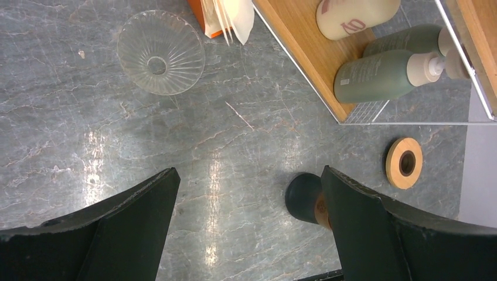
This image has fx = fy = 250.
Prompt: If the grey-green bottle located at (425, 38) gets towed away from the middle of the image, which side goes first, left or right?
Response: Right

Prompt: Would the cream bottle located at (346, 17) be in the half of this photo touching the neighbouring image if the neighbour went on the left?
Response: No

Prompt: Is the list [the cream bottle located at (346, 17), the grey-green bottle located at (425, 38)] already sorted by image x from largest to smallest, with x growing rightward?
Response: No

